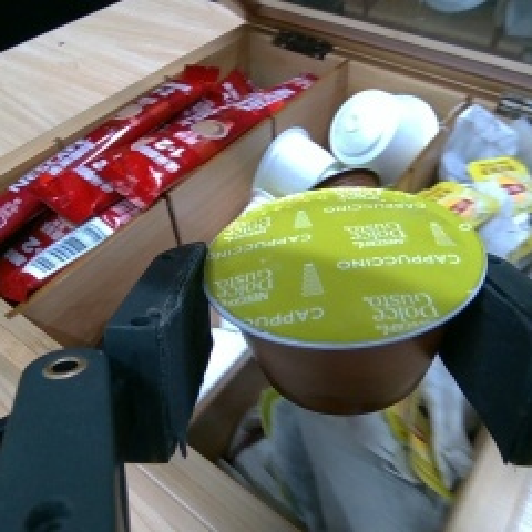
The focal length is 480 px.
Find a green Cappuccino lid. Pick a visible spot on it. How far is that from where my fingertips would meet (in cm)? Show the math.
Where the fingertips would meet: at (325, 293), depth ≈ 11.2 cm
Green Cappuccino lid: at (349, 267), depth ≈ 8.1 cm
Forward = object depth - fingertip depth = 8.1 - 11.2 = -3.1 cm
Right of the fingertips ≈ 0.2 cm
Down from the fingertips ≈ -0.6 cm
Total distance = sqrt(forward^2 + right^2 + down^2) = sqrt((-3.1)^2 + 0.2^2 + (-0.6)^2) = 3.2 cm
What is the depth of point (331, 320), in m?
0.071
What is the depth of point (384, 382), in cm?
7.8
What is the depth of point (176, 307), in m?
0.069
